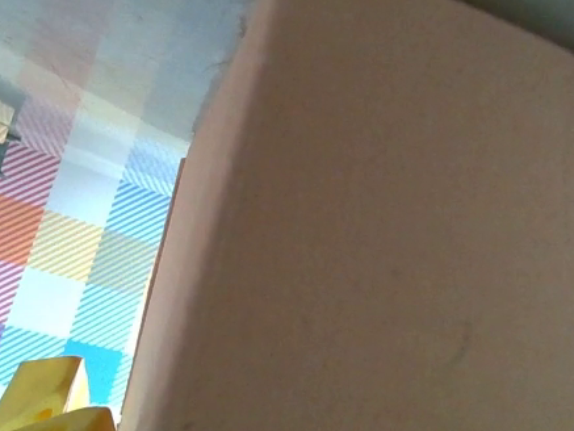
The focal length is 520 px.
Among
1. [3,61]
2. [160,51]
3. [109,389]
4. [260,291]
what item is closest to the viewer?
[260,291]

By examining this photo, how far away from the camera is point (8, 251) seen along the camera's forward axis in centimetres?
69.5

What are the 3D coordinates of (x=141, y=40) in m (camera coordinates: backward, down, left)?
(-0.090, -0.030, 0.025)

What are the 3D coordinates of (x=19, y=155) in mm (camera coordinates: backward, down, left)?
(-692, -83, 370)

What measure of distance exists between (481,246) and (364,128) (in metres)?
0.016

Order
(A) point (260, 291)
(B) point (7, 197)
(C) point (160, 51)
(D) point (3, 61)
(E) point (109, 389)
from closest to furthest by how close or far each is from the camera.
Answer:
(A) point (260, 291) < (C) point (160, 51) < (D) point (3, 61) < (B) point (7, 197) < (E) point (109, 389)

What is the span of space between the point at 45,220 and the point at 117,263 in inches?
4.71

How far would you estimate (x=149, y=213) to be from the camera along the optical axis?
2.526 feet

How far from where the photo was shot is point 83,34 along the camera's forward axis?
98mm

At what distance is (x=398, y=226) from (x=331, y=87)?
1.4cm

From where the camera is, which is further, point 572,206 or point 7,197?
point 7,197

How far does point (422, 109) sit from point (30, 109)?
0.242 m

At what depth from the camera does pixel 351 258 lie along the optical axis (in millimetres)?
48

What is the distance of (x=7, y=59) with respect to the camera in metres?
0.144

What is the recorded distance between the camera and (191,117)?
141 mm

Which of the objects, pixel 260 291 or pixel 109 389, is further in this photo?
pixel 109 389

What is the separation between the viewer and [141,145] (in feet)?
0.784

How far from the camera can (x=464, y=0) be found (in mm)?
50

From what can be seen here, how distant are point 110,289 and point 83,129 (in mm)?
549

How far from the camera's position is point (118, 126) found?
20.4 cm

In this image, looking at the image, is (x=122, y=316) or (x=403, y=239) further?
(x=122, y=316)

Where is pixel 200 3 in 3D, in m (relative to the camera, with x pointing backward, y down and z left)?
(-0.068, -0.028, 0.011)
